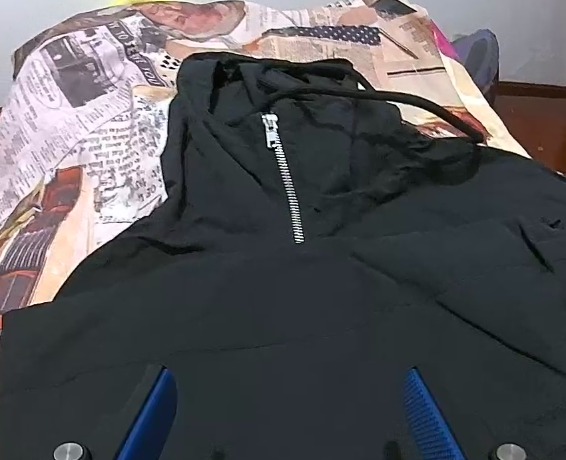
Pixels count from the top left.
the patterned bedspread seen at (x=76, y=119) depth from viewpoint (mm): 448
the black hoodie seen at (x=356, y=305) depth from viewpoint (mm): 226
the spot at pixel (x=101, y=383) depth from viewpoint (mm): 223
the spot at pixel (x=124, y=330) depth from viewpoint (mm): 249
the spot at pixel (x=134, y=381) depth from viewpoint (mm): 217
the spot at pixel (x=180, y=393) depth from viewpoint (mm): 206
